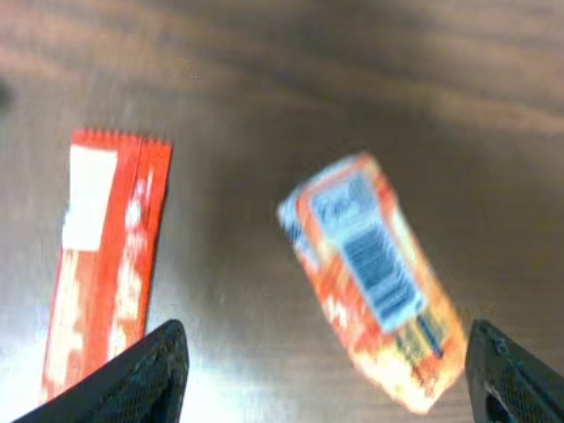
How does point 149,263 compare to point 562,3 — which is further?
point 562,3

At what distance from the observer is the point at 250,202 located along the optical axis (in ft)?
0.563

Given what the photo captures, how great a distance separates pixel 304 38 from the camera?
0.182 m

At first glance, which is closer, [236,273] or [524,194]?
[236,273]

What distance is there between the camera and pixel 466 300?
182 millimetres

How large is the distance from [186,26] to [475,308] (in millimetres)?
172

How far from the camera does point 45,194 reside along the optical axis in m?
0.161

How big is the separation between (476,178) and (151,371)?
0.164m

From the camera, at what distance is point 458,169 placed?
0.187 meters

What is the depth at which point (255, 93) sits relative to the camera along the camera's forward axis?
0.578 ft

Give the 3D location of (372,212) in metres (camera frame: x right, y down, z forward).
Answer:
(0.027, 0.000, 0.124)

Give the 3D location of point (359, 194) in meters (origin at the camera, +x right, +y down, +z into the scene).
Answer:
(0.023, -0.005, 0.123)

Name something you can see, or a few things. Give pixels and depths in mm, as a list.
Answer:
- red stick (106, 278): 158 mm
- packet (378, 282): 122 mm

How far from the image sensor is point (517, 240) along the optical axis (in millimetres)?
189

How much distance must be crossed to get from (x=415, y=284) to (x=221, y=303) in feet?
0.252

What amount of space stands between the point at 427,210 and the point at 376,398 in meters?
0.082

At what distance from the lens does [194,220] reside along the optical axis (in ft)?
0.551
